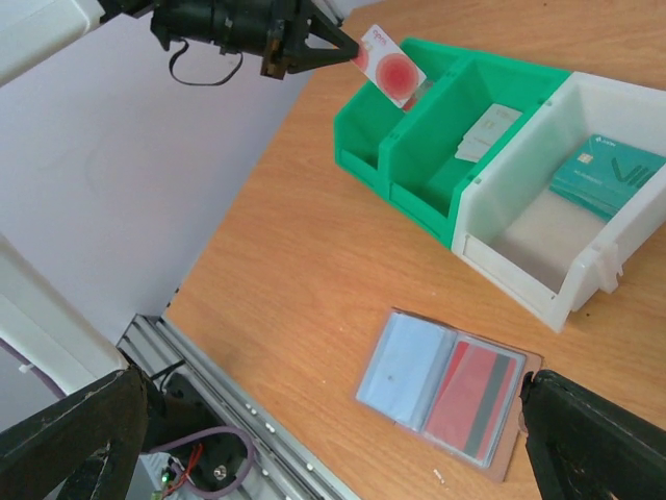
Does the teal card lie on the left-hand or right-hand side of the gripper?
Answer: right
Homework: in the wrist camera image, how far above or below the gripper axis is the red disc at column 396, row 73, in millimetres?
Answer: up by 48
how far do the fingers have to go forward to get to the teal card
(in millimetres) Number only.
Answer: 275
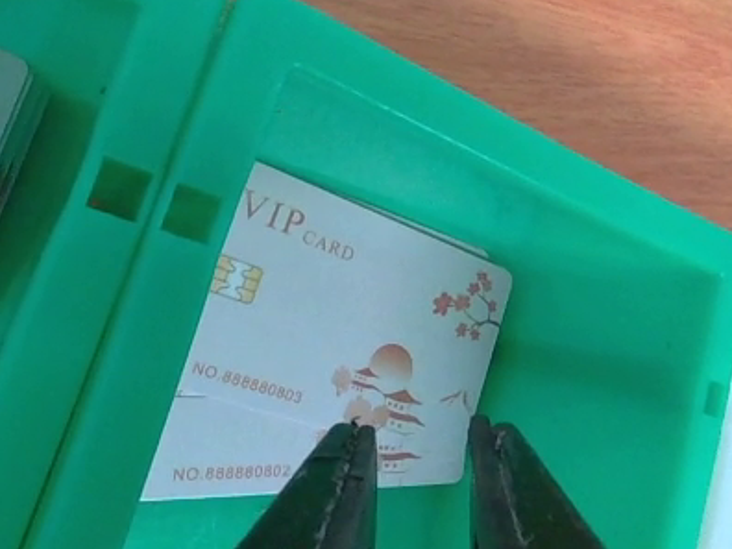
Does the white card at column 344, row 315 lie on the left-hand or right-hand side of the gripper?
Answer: left
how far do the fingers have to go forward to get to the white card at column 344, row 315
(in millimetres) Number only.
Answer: 78
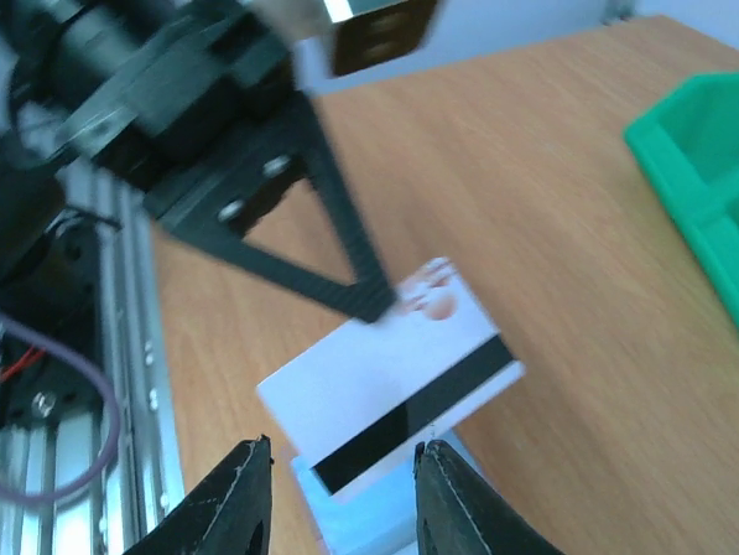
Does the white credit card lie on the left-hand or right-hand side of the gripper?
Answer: right
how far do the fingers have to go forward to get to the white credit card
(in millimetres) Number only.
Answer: 73
